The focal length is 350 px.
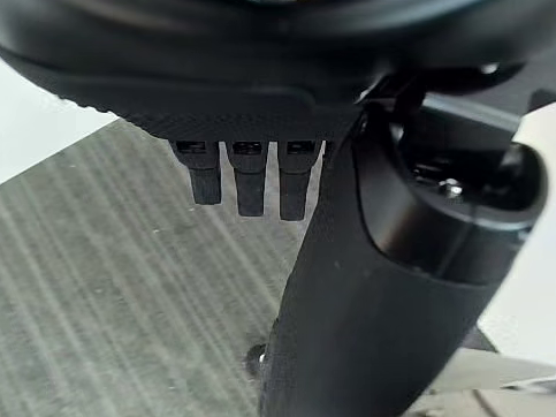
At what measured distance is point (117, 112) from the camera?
6.7 cm

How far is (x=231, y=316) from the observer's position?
59.7cm

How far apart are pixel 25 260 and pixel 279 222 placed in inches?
17.30

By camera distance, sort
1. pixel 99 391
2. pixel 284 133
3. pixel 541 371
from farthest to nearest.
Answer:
pixel 99 391, pixel 541 371, pixel 284 133

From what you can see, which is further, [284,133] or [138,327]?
[138,327]

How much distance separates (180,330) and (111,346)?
0.111 metres

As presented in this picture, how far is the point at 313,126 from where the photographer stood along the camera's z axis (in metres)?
0.074

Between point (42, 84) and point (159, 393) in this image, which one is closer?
point (42, 84)

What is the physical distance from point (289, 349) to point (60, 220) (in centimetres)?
66.5

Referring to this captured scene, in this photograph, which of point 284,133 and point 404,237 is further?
point 284,133

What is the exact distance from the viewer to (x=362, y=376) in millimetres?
69

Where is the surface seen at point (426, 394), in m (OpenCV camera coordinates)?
(0.044, 0.055, 0.104)

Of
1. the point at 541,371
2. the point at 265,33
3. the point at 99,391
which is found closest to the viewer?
the point at 265,33

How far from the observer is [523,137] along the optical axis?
0.322 m

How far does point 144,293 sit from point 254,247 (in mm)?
203

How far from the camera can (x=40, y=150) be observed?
66.0cm

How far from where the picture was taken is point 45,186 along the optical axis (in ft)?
2.071

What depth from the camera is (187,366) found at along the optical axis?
576 mm

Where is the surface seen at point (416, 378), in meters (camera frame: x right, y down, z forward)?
(0.026, 0.032, 0.066)

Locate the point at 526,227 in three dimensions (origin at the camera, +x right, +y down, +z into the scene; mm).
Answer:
(36, 3, 51)

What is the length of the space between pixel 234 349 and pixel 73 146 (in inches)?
18.70

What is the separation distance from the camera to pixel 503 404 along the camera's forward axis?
95 mm

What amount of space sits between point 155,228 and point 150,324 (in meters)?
0.162
